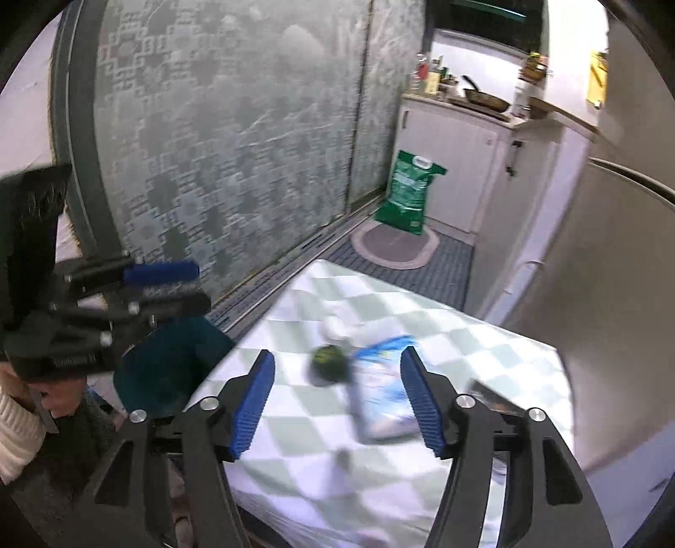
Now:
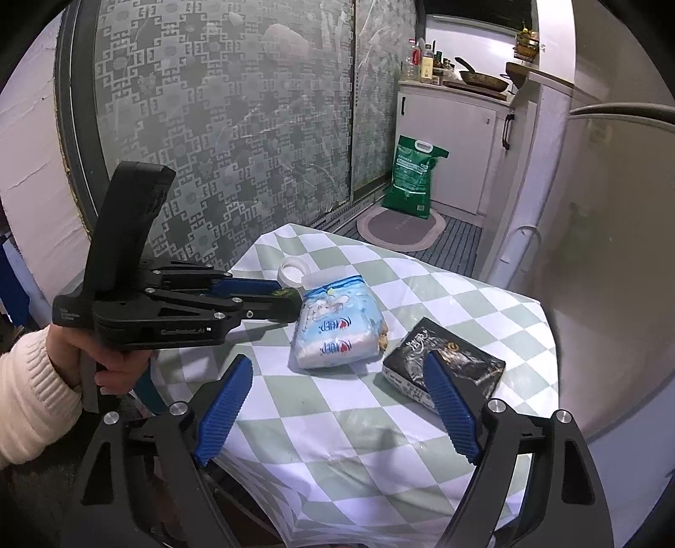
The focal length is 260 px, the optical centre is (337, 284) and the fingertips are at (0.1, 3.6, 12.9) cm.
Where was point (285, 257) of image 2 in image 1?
[324, 304]
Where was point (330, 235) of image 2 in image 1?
[364, 278]
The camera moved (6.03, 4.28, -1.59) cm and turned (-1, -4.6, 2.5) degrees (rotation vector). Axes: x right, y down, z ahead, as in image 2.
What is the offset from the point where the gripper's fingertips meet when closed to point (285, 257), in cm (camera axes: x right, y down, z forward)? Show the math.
In image 1: (324, 304)
Lens distortion: small
Without the rotation = (324, 304) rotated by (1, 4.6, -2.5) degrees = (346, 300)
Disparity in x = 346 - 285 = 61 px
Pixels from centre = 346 - 337 = 9 px
Depth = (focal length * move right - pixels from centre * move ahead) / disparity = (260 * 6.03 - 9 * (-1.59)) / 61 = (1567.8 - (-14.31)) / 61 = 1582.11 / 61 = 25.9 cm
Right of the camera = (x - centre x) * depth / focal length = (285 - 337) * 25.9 / 260 = -5.2 cm
Down from the camera = (y - centre y) * depth / focal length = (257 - 284) * 25.9 / 260 = -2.7 cm
From the fingertips = (right, down, depth) - fingertips = (-5.2, -2.7, 25.9) - (0.1, 3.6, 12.9) = (-5.3, -6.3, 13.0) cm
Between the fingers? no
